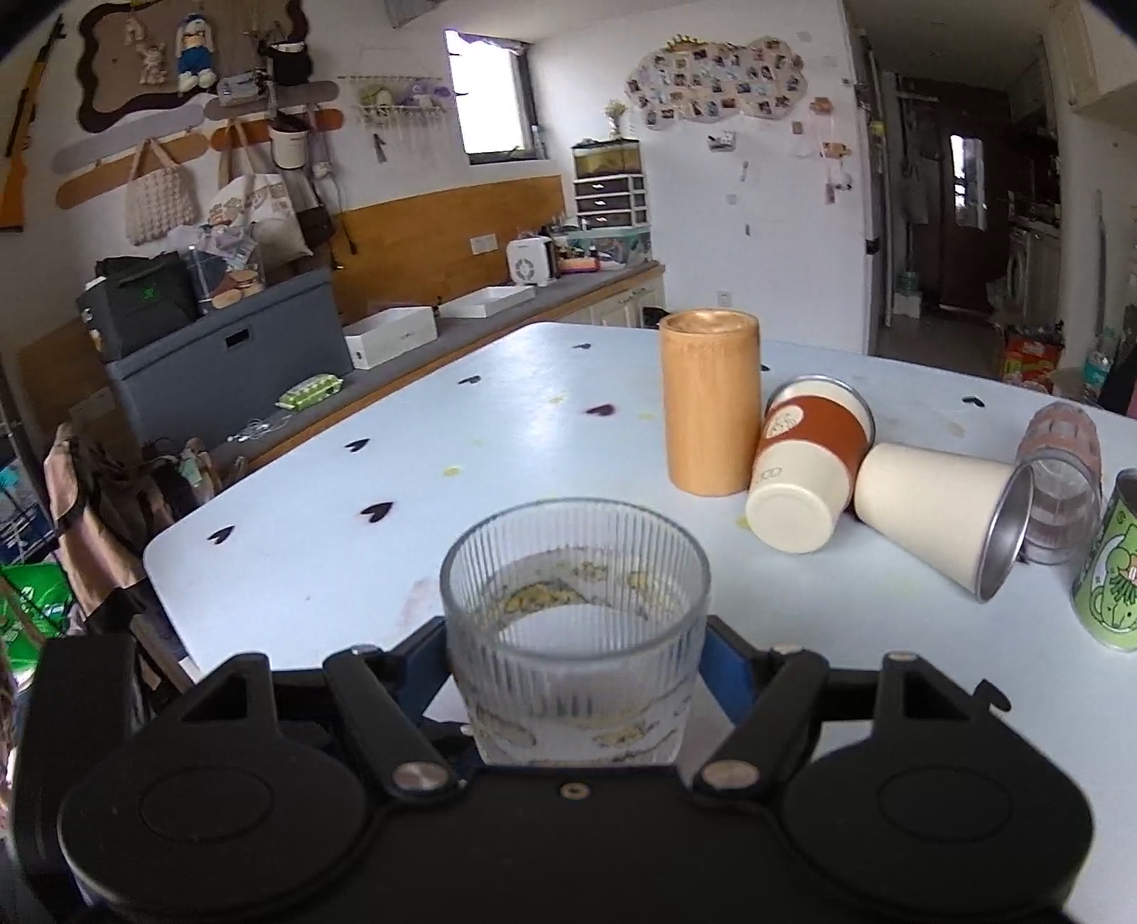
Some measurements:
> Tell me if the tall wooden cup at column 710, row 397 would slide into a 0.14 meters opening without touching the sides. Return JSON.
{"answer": true}
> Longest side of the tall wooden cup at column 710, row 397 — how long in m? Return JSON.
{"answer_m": 0.138}
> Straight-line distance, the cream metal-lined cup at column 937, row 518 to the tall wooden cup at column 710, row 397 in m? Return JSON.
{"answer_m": 0.165}
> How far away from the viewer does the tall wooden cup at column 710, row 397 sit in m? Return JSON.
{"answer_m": 0.338}
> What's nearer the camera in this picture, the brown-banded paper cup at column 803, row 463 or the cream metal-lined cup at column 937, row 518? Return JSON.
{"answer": "cream metal-lined cup"}
